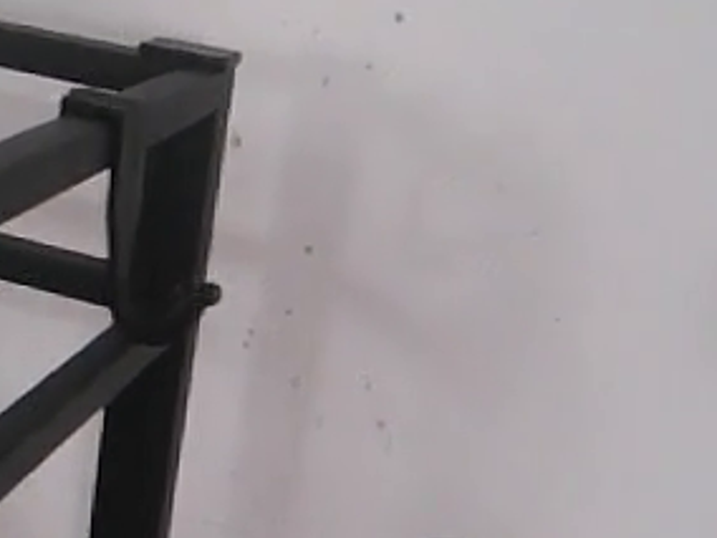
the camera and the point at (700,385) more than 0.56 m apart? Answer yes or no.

no

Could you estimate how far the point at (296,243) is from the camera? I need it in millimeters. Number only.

389

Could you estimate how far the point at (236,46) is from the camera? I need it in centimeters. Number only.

37.6

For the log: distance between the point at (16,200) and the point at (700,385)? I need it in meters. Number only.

0.227

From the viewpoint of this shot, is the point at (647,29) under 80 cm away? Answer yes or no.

yes

